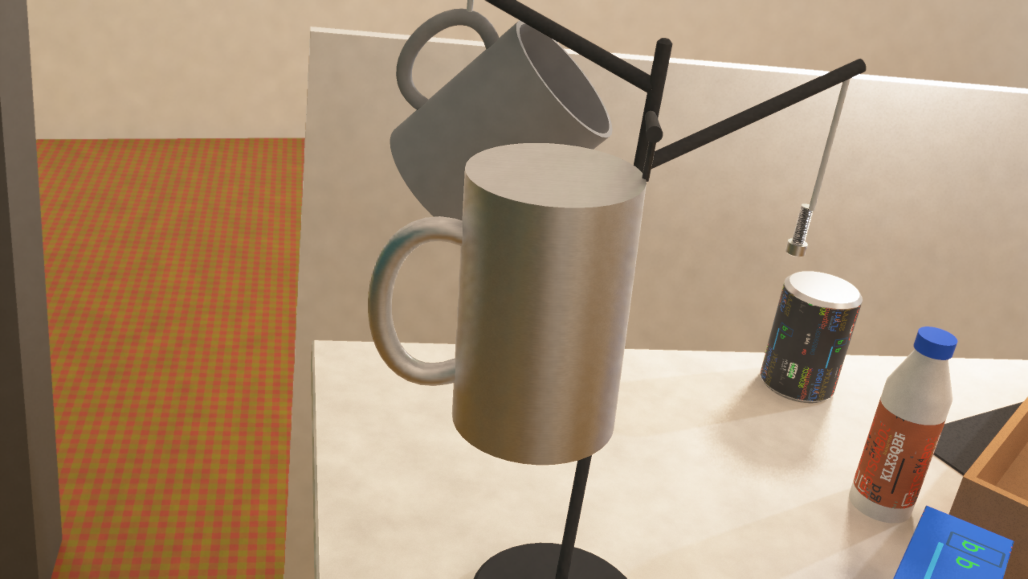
Which of the bottle at (905, 429) and the mug at (529, 299) is at the front, depth-wise? Answer in a sentence. -> The mug is the nearer one.
Tell me whether the spot at pixel (354, 182) is closer to the camera than the spot at pixel (783, 297). -> No
I need to know which is nearer the camera, the can at (810, 336) or the spot at pixel (964, 486). Answer in a sentence. -> The spot at pixel (964, 486) is closer.
The spot at pixel (190, 162) vs the spot at pixel (184, 377): is the first one nearer the camera? -> No
in the picture how much farther away the spot at pixel (823, 396) is than the spot at pixel (481, 516)
Tell me briefly. -> Something like 8.5 in.
